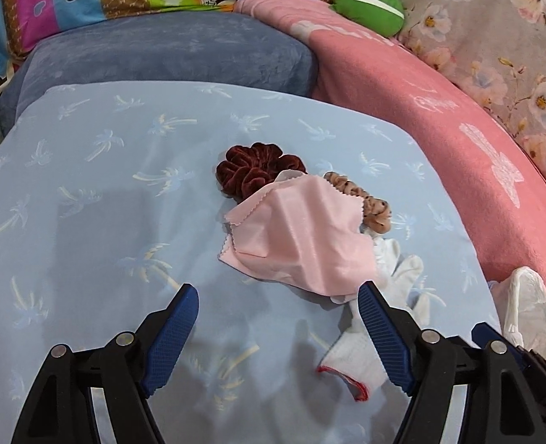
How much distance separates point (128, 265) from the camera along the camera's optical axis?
6.54 inches

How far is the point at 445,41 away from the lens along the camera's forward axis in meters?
0.687

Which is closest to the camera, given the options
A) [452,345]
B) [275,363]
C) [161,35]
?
[452,345]

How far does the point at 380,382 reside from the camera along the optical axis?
16.1 centimetres

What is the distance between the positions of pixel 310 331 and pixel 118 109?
1.050 ft

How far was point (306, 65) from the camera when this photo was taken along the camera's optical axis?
0.579 m

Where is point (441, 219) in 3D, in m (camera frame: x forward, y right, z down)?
(0.293, 0.224, -0.003)

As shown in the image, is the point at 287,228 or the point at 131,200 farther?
the point at 131,200

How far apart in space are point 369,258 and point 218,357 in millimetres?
124

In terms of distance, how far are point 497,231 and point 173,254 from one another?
516 mm

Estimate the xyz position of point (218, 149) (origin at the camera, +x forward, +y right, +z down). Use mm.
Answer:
(251, -56, -73)

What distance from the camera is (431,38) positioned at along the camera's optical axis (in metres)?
0.732

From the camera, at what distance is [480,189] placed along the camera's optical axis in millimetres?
356

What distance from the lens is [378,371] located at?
0.545ft

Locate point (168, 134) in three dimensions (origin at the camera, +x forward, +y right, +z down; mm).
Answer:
(248, -112, -93)

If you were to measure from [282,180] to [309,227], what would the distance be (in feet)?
0.144

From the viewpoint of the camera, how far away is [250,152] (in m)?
0.230

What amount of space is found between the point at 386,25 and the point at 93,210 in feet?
4.005

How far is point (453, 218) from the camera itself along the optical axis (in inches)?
11.96

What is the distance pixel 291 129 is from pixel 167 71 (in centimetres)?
28.4

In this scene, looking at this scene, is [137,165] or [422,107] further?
[422,107]

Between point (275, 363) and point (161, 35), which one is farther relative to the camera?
point (161, 35)

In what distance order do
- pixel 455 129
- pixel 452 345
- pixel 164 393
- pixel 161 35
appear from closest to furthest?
pixel 452 345 < pixel 164 393 < pixel 455 129 < pixel 161 35
